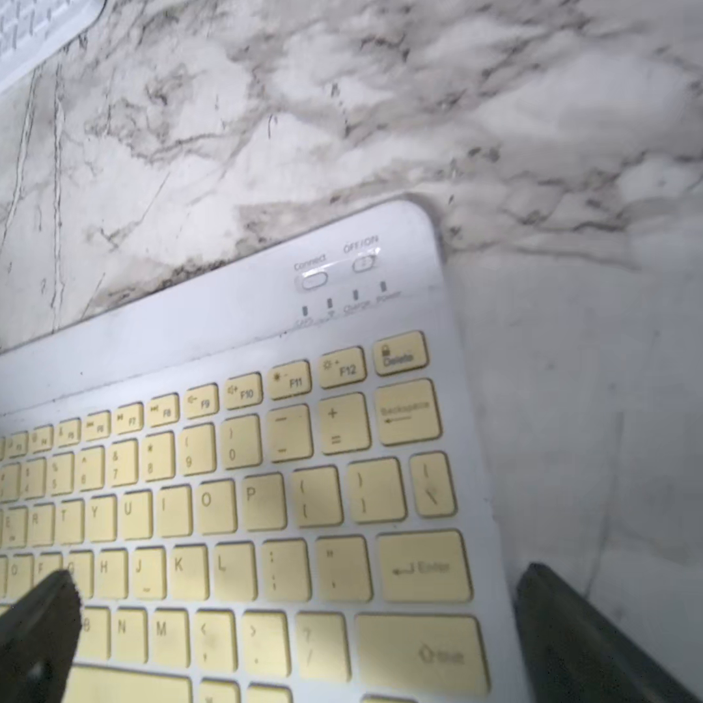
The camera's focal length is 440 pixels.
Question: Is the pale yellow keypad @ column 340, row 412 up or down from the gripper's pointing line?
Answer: Up.

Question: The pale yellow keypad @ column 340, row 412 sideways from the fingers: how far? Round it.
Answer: Right by 1 cm.

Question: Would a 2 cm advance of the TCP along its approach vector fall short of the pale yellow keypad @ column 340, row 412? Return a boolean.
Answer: True

